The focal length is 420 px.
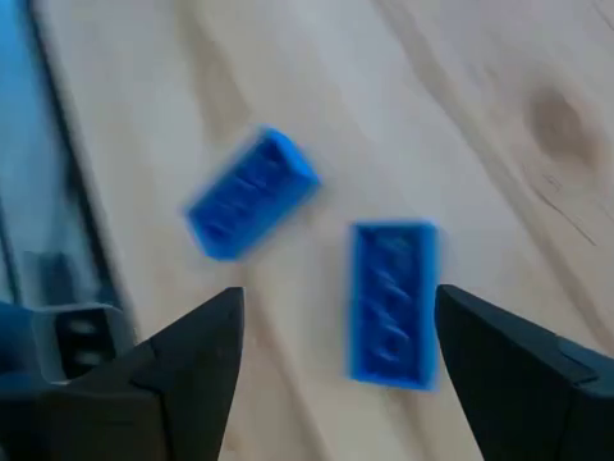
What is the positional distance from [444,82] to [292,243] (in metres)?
0.103

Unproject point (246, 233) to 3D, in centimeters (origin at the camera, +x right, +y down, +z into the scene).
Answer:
(-2.9, 0.2, 20.2)

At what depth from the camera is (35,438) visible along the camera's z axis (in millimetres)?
37

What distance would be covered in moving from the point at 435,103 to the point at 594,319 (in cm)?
10.7

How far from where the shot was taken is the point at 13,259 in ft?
1.031

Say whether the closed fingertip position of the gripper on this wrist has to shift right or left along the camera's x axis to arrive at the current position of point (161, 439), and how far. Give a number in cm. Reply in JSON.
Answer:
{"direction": "left", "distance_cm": 3.1}

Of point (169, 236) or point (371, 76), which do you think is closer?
point (371, 76)

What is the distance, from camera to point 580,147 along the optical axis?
159mm

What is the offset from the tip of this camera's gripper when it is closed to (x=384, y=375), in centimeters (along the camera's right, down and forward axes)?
(2.1, 3.8, 5.4)

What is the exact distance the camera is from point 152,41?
26.9 cm

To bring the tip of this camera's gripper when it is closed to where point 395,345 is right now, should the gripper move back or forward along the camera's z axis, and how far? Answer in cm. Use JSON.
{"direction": "forward", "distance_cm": 5.4}

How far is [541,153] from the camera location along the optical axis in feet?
0.539

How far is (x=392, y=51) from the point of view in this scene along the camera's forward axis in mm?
196

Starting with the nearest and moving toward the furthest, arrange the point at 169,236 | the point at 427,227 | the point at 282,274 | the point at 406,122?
1. the point at 427,227
2. the point at 406,122
3. the point at 282,274
4. the point at 169,236

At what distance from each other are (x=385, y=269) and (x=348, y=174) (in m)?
0.055

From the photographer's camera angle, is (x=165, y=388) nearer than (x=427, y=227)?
Yes

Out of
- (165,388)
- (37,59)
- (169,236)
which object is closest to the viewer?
(165,388)

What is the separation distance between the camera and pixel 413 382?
0.159 meters

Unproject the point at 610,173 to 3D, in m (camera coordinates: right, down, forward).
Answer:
(0.113, -0.021, 0.154)

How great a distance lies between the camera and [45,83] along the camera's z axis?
1.040ft

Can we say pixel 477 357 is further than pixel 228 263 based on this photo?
No

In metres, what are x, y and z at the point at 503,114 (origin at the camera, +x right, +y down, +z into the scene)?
(0.081, -0.048, 0.172)

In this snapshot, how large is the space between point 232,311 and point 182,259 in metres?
0.158

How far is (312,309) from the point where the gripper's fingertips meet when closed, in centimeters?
9.5

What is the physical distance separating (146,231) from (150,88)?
0.092 metres

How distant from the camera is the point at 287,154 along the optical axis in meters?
0.192

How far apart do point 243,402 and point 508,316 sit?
0.166m
